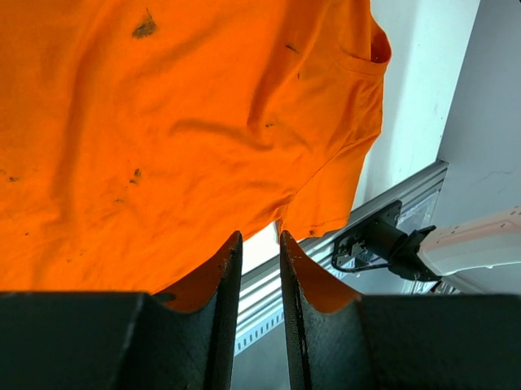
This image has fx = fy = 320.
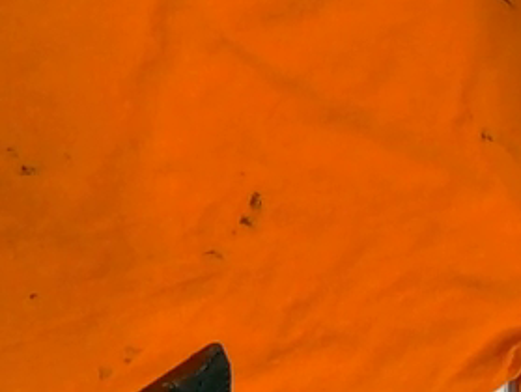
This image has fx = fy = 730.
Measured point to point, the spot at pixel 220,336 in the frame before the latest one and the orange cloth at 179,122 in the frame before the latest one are 23 cm apart.
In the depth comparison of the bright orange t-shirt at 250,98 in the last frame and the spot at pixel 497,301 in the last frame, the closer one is the bright orange t-shirt at 250,98 in the last frame.
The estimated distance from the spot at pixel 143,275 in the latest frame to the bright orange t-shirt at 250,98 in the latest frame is 9 cm.
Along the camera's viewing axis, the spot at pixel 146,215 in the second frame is 30 cm out.
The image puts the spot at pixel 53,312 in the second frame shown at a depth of 28 cm.
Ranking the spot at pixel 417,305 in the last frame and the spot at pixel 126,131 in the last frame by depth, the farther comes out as the spot at pixel 417,305 in the last frame.
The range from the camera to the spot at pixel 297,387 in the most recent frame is 33 cm.
